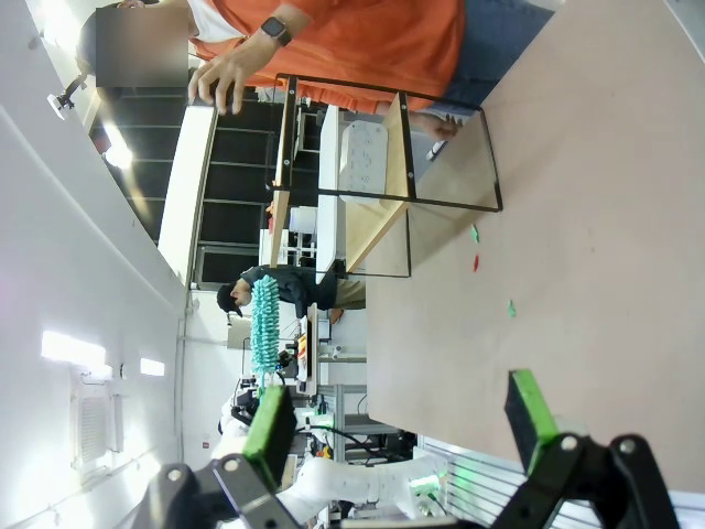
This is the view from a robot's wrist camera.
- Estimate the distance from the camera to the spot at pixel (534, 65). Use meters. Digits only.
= 0.47
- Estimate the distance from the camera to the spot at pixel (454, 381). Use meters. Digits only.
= 0.70
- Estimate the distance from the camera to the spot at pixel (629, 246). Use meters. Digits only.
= 0.33
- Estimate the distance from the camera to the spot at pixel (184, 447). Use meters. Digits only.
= 5.18
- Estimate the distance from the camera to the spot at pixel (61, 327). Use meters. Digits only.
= 2.34
